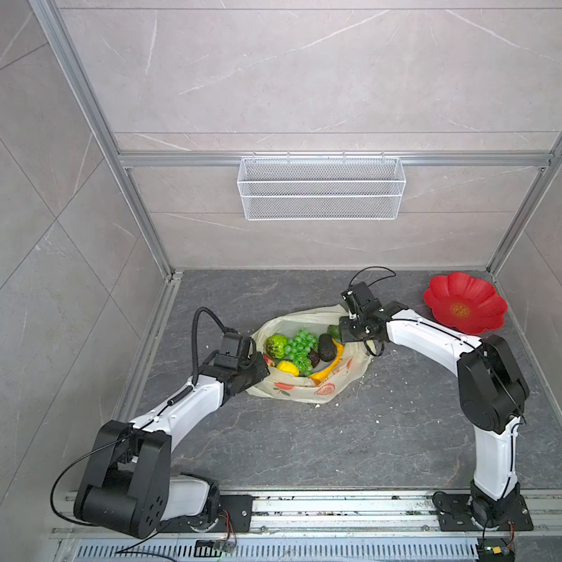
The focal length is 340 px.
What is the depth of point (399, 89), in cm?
81.6
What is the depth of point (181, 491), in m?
0.559
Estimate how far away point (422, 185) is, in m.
1.010
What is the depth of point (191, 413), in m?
0.538
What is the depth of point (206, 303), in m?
1.137
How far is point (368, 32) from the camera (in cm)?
72.8
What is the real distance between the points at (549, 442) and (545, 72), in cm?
89.1
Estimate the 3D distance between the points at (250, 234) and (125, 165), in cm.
40.3
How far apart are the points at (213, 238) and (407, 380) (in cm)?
76.7
